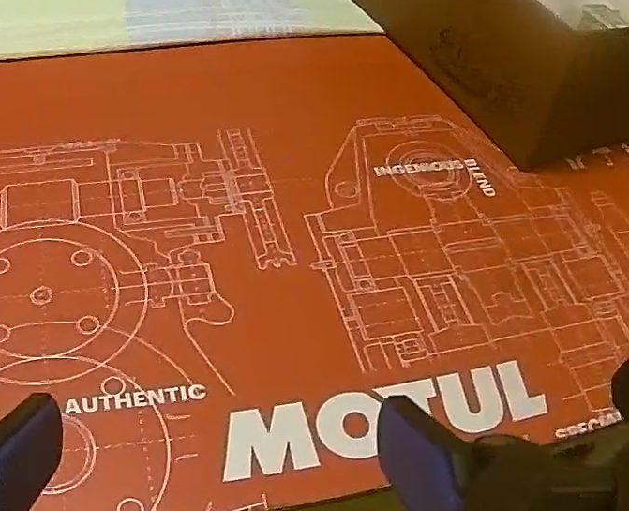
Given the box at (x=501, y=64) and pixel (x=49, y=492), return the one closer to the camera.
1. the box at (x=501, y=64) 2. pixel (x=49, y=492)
2.

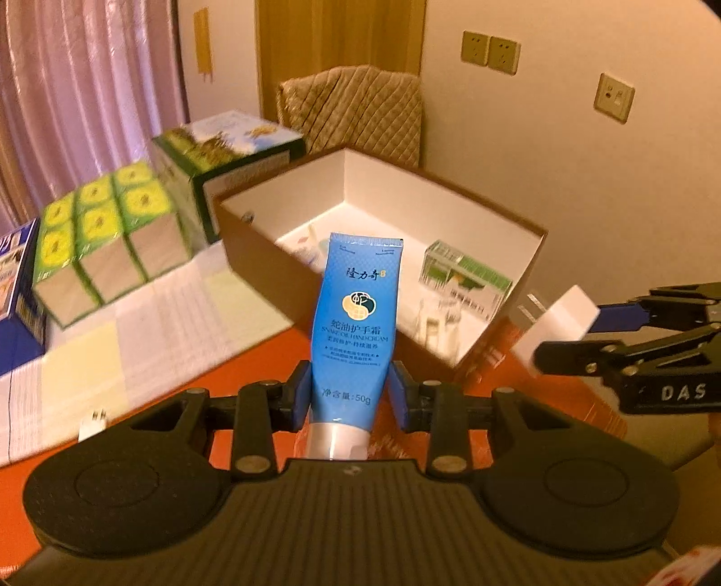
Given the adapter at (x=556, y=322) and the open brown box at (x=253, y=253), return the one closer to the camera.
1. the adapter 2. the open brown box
1.

